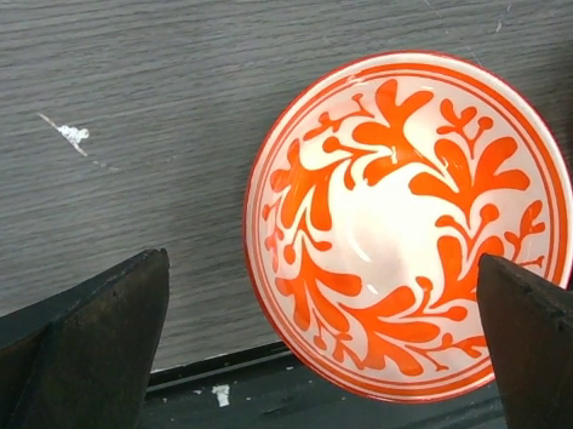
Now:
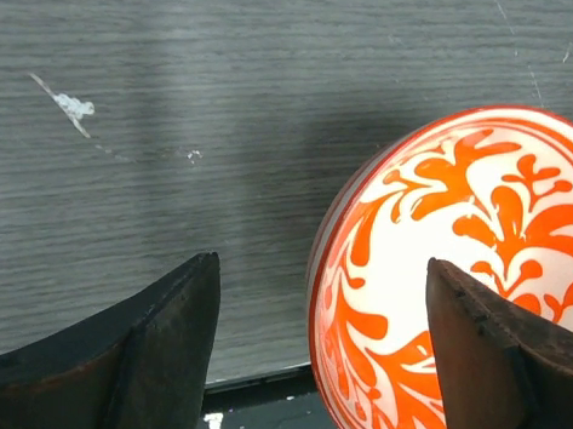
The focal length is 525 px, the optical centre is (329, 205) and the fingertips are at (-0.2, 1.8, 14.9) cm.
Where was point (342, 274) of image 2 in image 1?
[305, 238]
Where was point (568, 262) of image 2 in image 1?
[515, 195]
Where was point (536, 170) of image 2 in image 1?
[458, 114]
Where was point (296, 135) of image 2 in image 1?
[255, 131]
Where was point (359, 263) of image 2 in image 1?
[322, 228]
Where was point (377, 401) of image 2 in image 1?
[346, 342]
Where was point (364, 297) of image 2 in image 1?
[332, 258]
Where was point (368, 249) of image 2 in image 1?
[329, 215]
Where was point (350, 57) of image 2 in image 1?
[292, 61]
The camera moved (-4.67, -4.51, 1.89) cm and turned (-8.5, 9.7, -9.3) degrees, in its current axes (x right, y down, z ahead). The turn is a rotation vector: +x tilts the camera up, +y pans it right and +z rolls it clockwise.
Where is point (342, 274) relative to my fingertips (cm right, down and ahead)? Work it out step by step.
Match in image 1: (305, 238)
Lens distortion: small
Corrected for the turn = (305, 238) rotated by (8.5, -9.7, 9.3) degrees = (216, 148)
Parallax in x = 216 - 342 = -126 px
Pixels from centre = 216 - 329 = -113 px
Depth = (focal length · move right - pixels from centre · move ahead) / parallax = (525 · (-4.67) - (-113) · 1.89) / (-126) = (-2451.75 - (-213.57)) / (-126) = -2238.18 / (-126) = 17.8 cm
Right of the camera = (x - centre x) · depth / focal length = (342 - 329) · 17.8 / 525 = 0.4 cm
Down from the camera = (y - centre y) · depth / focal length = (274 - 205) · 17.8 / 525 = 2.3 cm
From the fingertips = (right, down, depth) - fingertips = (0.4, 2.3, 17.8) - (-0.2, 1.8, 14.9) = (0.6, 0.5, 2.9) cm
Between the fingers? no
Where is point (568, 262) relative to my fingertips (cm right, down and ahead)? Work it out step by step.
Match in image 1: (515, 195)
Lens distortion: small
Corrected for the turn = (515, 195) rotated by (8.5, -9.7, 9.3) degrees = (427, 141)
Parallax in x = 427 - 568 = -141 px
Pixels from centre = 427 - 329 = 98 px
Depth = (focal length · move right - pixels from centre · move ahead) / parallax = (525 · (-4.67) - 98 · 1.89) / (-141) = (-2451.75 - 185.22) / (-141) = -2636.97 / (-141) = 18.7 cm
Right of the camera = (x - centre x) · depth / focal length = (568 - 329) · 18.7 / 525 = 8.5 cm
Down from the camera = (y - centre y) · depth / focal length = (262 - 205) · 18.7 / 525 = 2.0 cm
From the fingertips = (right, down, depth) - fingertips = (8.5, 2.0, 18.7) - (-0.2, 1.8, 14.9) = (8.7, 0.2, 3.8) cm
Between the fingers? no
